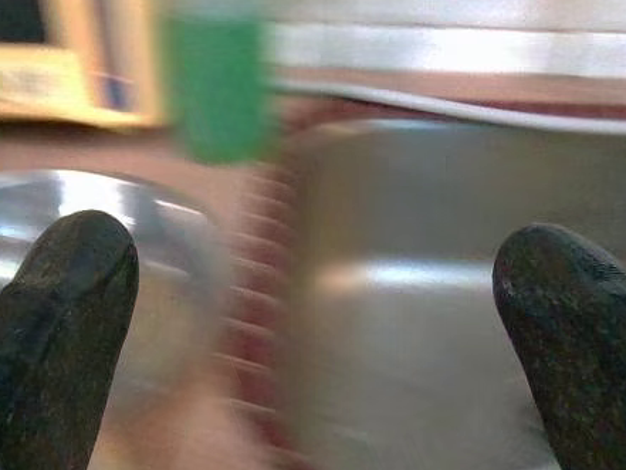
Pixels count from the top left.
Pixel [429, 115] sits 16.3 in from the camera.
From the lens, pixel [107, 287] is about 3.3 in away.
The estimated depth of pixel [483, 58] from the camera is 18.5 in.
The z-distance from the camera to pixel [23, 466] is 2.4 in.
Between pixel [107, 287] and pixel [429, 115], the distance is 14.2 in.
